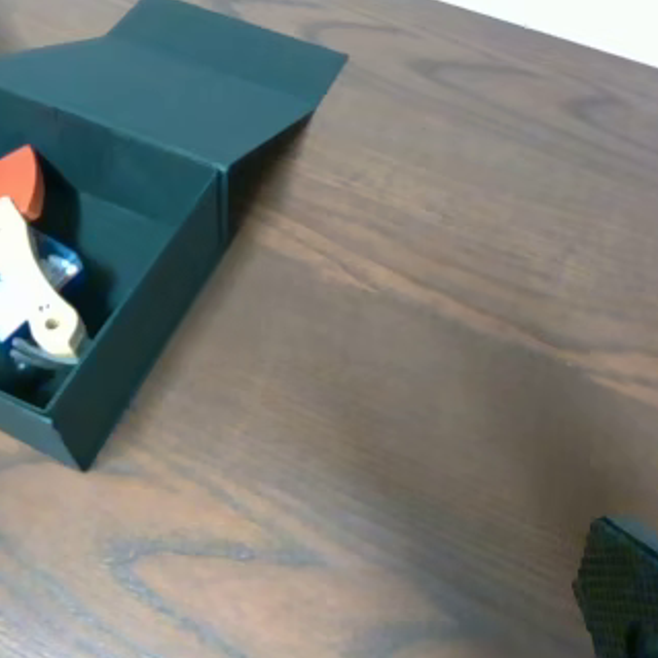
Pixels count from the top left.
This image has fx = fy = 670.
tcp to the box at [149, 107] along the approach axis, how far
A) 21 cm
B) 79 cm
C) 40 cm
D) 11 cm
C
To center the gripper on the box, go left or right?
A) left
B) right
A
